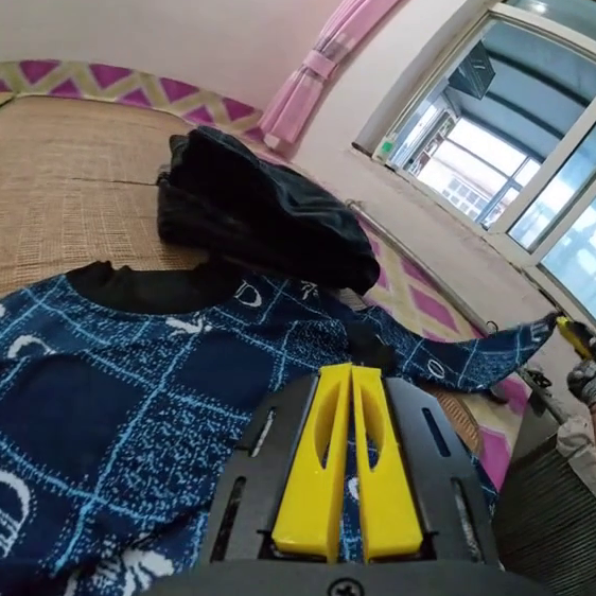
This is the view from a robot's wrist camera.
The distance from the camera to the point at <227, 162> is 405 mm.
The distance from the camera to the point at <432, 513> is 52 mm.
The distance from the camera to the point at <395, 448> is 74 mm.
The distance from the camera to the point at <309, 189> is 510 mm.
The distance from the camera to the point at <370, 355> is 404 mm.
